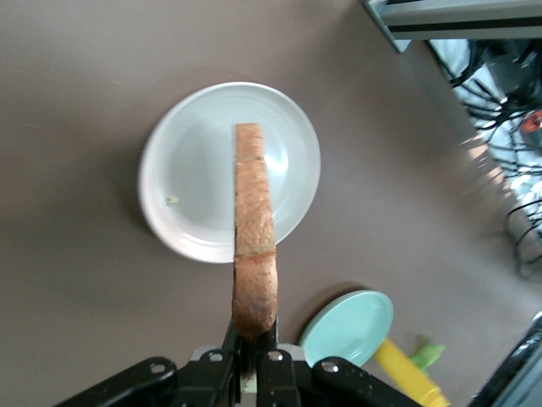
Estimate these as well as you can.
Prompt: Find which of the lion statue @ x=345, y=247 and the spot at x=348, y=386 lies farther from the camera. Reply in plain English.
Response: I can't find the lion statue in this picture.

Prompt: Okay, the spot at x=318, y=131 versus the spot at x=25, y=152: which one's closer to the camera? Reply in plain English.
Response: The spot at x=25, y=152 is in front.

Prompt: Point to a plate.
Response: x=195, y=178

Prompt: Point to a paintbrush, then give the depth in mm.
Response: I don't see any paintbrush in this image.

